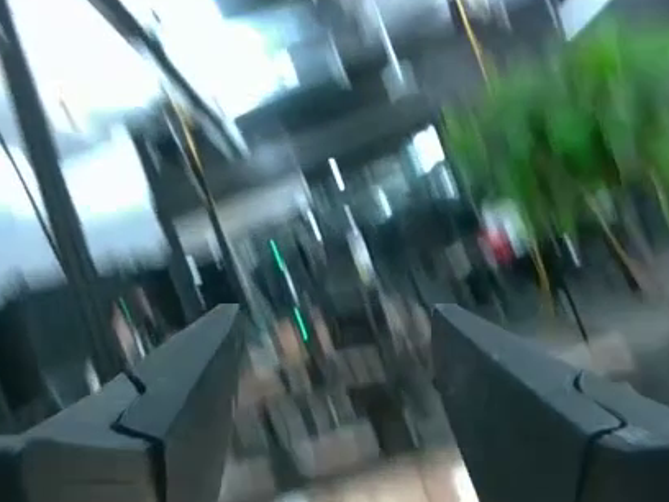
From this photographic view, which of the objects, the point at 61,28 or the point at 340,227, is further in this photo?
the point at 340,227

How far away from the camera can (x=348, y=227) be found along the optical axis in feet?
12.13

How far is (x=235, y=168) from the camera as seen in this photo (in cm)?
362.3

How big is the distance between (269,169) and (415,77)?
3.972 ft

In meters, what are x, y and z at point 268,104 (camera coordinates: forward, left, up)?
(3.647, 0.464, 1.013)

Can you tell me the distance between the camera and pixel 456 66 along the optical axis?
3.79 m

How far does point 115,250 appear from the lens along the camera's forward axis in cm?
342.5

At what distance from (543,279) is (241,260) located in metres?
2.04

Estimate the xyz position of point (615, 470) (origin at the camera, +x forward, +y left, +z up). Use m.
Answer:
(0.060, -0.031, -0.024)

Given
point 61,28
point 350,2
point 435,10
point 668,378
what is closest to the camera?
point 668,378

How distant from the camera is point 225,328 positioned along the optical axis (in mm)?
90

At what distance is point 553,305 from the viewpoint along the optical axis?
3.66 meters

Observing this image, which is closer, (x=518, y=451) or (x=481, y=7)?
(x=518, y=451)

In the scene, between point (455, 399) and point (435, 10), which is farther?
point (435, 10)

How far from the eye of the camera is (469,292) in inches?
146.13

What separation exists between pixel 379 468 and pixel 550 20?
3817 mm

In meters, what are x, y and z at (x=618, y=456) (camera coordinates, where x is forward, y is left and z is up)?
(0.060, -0.031, -0.022)

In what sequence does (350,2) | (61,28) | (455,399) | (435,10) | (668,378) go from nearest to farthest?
(455,399) < (668,378) < (61,28) < (350,2) < (435,10)

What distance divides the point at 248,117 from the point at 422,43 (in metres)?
1.32

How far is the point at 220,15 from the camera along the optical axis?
112.02 inches

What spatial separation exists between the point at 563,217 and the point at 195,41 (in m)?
2.82

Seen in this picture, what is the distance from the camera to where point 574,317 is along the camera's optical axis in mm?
3628

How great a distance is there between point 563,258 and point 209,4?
274.8 cm
